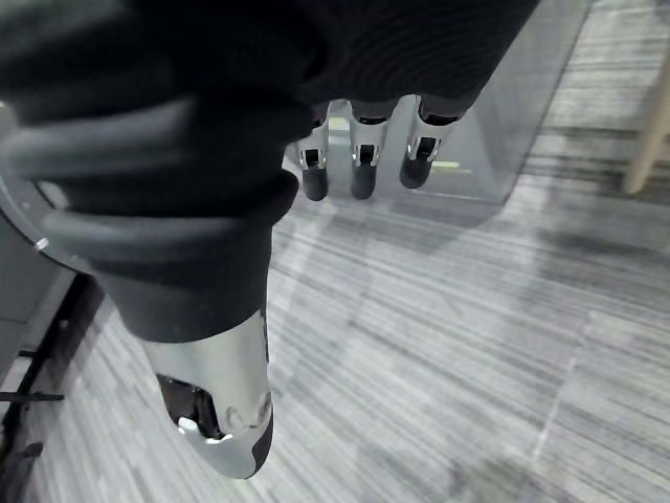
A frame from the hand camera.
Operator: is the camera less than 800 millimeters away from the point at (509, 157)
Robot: Yes.
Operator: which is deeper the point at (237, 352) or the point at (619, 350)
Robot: The point at (619, 350).
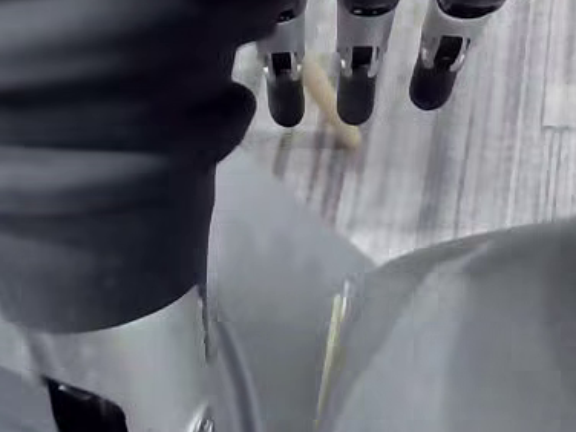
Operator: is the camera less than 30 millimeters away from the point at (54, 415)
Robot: No.
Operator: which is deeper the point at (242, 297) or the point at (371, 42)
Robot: The point at (242, 297).
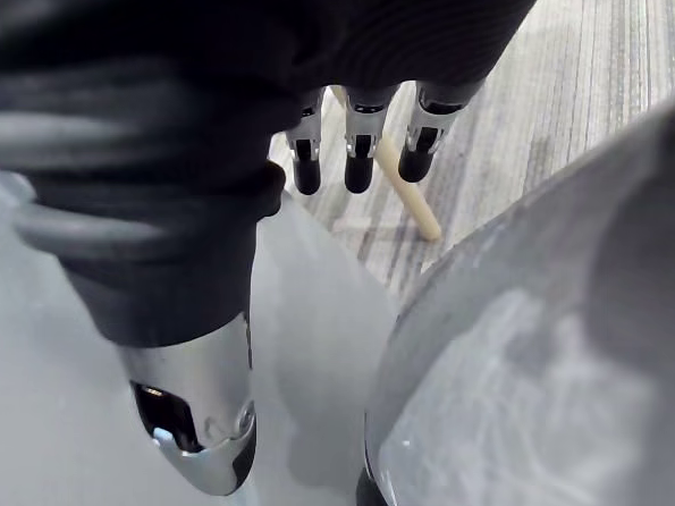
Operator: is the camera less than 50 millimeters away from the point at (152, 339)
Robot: No.
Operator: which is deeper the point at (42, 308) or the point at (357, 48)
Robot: The point at (42, 308).
